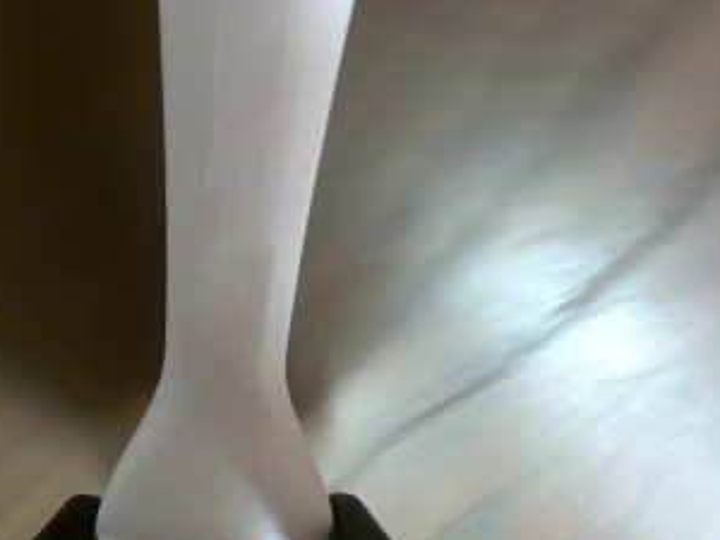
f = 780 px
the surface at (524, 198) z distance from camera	9.0 centimeters.
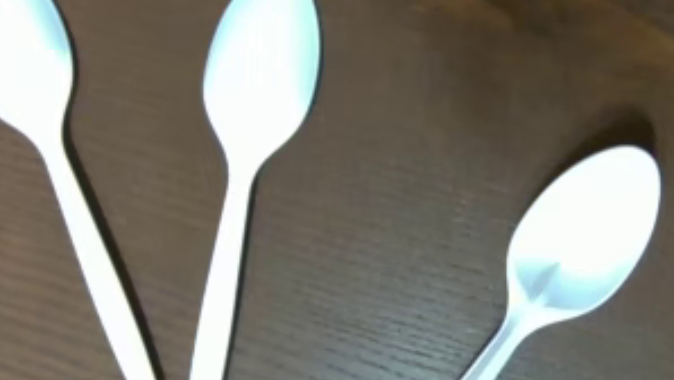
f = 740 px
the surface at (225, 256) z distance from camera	26.2 centimeters.
